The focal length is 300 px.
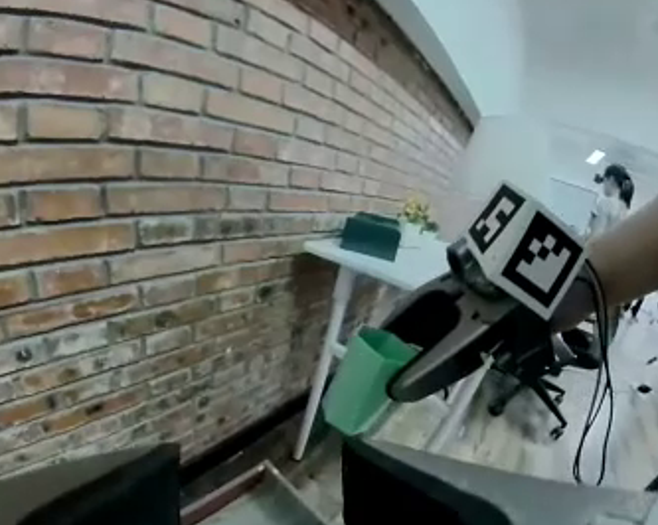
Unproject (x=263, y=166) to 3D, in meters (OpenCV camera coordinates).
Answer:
(-0.137, -0.212, 0.635)

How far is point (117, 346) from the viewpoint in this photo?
0.456m

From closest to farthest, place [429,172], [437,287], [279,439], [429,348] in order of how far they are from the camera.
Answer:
[429,348] → [437,287] → [279,439] → [429,172]

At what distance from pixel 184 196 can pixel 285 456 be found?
937 millimetres

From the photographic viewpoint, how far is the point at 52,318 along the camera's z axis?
13.63 inches

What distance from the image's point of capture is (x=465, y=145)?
6.366ft

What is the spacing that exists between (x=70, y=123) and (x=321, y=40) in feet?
1.944

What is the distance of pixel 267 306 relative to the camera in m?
0.796

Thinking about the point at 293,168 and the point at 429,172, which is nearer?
the point at 293,168

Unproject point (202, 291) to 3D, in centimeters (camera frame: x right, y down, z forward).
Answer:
(-26.7, 5.9, 59.5)

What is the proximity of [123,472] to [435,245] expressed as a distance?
121.6cm

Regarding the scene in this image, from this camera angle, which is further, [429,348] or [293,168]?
[293,168]

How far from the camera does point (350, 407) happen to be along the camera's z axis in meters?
0.261

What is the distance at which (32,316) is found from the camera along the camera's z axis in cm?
31.8

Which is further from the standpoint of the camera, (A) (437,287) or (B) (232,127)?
(B) (232,127)

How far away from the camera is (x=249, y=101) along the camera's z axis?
55.4cm

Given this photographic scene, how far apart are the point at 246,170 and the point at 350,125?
402 mm

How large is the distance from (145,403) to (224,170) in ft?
1.767

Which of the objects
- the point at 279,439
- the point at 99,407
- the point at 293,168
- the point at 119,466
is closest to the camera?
the point at 119,466

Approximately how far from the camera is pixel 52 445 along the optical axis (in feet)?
1.199

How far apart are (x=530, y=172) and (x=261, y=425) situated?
1.083 m

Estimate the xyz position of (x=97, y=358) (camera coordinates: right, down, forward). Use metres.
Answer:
(-0.417, 0.171, 0.427)

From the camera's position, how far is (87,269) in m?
0.383
